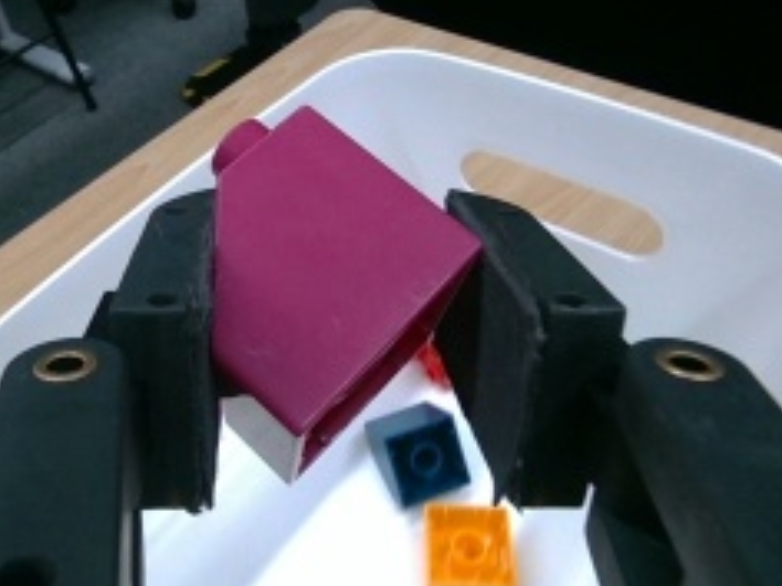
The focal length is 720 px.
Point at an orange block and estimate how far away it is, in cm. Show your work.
Location: (468, 551)
Edges: (429, 554), (515, 554)
Apparent size = 515 - 429 = 86 px
Real size: about 3.2 cm
Distance = focal length * real size / apparent size = 720 * 3.2 / 86 = 26.8 cm
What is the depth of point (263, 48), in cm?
166.6
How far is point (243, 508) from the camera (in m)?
0.312
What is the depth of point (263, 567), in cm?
29.6
